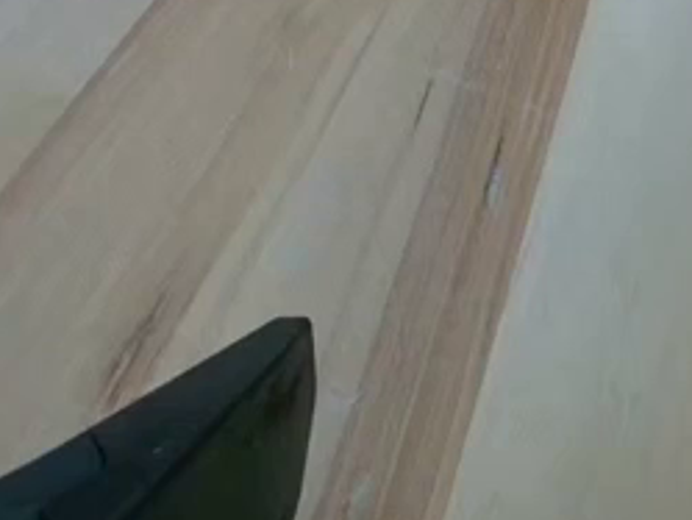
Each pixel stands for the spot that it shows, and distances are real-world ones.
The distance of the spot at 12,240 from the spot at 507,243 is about 0.093 m.
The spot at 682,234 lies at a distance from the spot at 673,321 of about 0.023 m.
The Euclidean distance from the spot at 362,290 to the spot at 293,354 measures 0.077 m.
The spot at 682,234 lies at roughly 0.195 m from the camera.
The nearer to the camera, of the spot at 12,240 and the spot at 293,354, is the spot at 293,354.
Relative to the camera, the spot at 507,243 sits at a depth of 0.185 m.
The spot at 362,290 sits 0.174 m from the camera.
